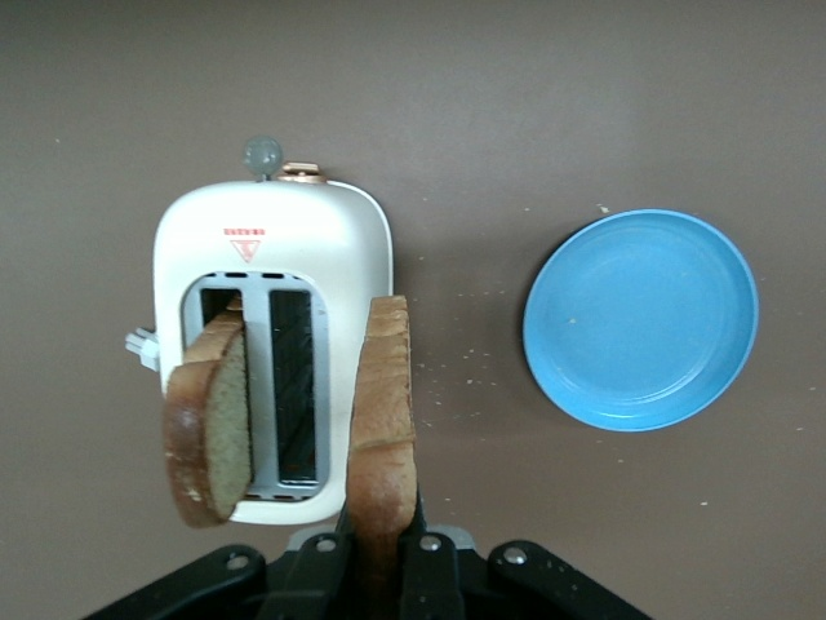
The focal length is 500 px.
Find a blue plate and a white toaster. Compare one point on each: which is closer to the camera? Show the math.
Blue plate: pixel (643, 319), depth ≈ 44.6 cm
White toaster: pixel (279, 247), depth ≈ 28.3 cm
Compare the depths: 28.3 < 44.6
Answer: white toaster
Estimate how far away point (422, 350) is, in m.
0.466
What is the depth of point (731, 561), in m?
0.511
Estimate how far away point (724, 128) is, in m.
0.413
